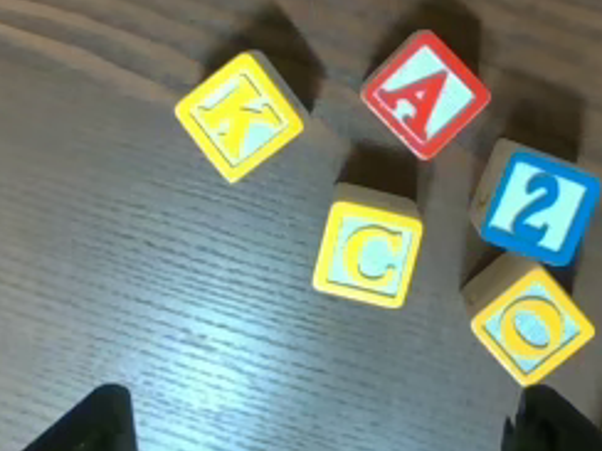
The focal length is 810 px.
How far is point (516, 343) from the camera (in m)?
0.254
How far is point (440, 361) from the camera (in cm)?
28.7
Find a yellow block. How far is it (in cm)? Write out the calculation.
Location: (531, 324)
Endpoints: (485, 272), (560, 360)
Apparent size = √((560 - 485)² + (360 - 272)²) = 116 px
Real size ≈ 3.6 cm
Distance from the camera = focal length · real size / apparent size = 810 · 3.6 / 116 = 25.1 cm
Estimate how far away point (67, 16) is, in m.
0.276
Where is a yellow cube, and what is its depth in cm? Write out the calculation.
Location: (240, 114)
Endpoints: (198, 147), (283, 83)
Apparent size = √((283 - 198)² + (147 - 83)²) = 106 px
Real size ≈ 3.3 cm
Distance from the camera = focal length · real size / apparent size = 810 · 3.3 / 106 = 25.2 cm
